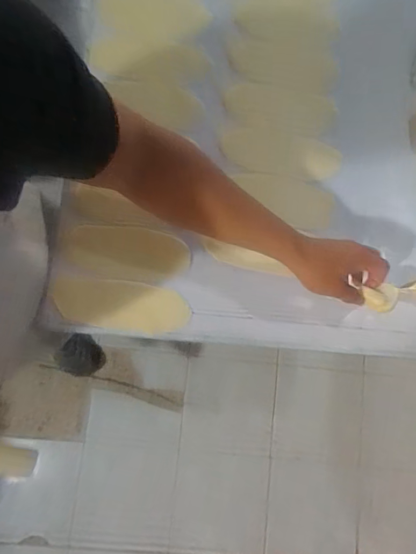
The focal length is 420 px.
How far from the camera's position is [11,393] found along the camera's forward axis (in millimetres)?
1348

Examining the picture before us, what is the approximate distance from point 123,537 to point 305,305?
43.96 inches

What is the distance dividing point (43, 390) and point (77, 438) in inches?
7.64

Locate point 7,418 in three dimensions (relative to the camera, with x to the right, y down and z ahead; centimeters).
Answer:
(-64.2, 45.3, 133.3)

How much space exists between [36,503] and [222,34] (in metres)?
1.429

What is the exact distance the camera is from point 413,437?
4.906ft

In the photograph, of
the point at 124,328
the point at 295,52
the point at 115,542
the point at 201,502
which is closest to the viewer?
the point at 124,328

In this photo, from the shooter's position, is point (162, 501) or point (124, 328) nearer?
point (124, 328)

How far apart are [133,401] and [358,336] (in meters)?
0.972

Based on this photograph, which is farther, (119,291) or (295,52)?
(295,52)

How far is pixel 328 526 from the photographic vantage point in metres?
1.432

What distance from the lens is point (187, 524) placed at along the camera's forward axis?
1375 mm

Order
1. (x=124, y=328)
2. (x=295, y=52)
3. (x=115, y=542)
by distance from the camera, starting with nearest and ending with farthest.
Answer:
(x=124, y=328) → (x=295, y=52) → (x=115, y=542)

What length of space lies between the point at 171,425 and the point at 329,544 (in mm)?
662

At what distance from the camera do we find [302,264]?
1.644 ft

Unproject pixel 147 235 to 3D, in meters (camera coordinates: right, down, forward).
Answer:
(-0.091, -0.062, 0.624)

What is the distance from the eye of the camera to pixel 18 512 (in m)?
1.325

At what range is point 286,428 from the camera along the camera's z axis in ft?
4.696

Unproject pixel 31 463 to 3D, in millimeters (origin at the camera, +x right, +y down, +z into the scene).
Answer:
(-311, 329, 735)

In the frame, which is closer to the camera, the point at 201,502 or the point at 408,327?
the point at 408,327

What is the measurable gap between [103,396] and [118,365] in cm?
11.3

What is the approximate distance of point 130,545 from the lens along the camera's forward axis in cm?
130.5

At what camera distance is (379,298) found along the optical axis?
544mm
